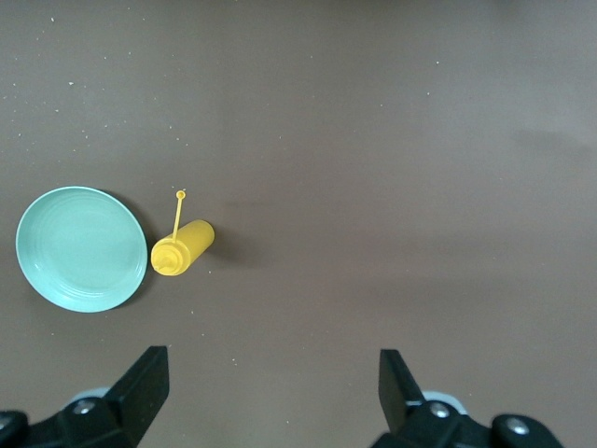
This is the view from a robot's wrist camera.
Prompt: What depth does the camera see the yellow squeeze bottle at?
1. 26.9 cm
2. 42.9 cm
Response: 2

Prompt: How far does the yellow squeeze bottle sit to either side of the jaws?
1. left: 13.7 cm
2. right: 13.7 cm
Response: 1

